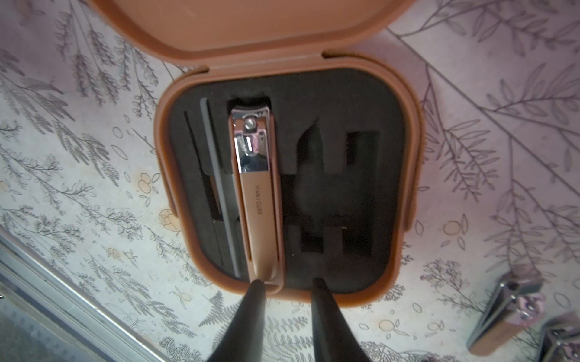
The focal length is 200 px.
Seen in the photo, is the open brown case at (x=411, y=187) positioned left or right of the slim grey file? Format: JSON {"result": "right"}
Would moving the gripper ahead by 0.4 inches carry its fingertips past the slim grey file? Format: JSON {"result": false}
